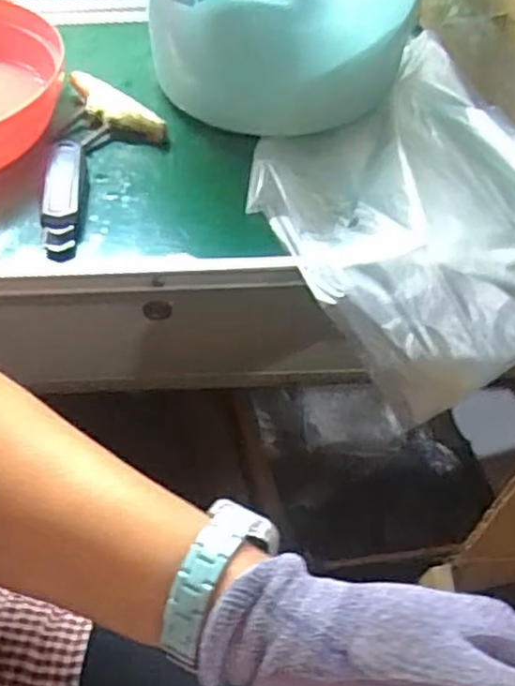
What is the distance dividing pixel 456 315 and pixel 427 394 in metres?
0.049

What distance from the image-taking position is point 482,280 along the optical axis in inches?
17.09

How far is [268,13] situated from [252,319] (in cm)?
19.6

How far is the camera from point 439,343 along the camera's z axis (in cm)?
41.8

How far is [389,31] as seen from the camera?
468 mm

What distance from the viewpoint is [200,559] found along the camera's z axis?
9.98 inches

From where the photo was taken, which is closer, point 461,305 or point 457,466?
point 461,305

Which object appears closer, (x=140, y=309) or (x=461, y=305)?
(x=461, y=305)

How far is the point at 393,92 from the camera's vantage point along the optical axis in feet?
1.719

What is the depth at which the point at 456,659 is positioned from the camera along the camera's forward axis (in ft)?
0.728

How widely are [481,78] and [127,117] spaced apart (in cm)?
26.6

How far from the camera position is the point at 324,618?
0.238 meters

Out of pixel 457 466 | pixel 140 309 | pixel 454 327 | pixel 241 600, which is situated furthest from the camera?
pixel 457 466

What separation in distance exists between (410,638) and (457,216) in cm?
29.5

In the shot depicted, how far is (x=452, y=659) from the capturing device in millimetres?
222

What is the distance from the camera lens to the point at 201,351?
0.525 m

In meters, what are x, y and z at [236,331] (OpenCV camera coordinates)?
(-0.016, -0.008, 0.508)

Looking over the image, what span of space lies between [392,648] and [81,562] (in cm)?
12.1

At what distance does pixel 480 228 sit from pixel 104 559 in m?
0.315

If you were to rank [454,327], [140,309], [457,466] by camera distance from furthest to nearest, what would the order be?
[457,466], [140,309], [454,327]

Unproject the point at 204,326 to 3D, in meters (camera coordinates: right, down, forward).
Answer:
(-0.040, -0.012, 0.501)

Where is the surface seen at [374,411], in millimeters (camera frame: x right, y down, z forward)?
(142, 86, 879)

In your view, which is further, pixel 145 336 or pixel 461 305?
pixel 145 336
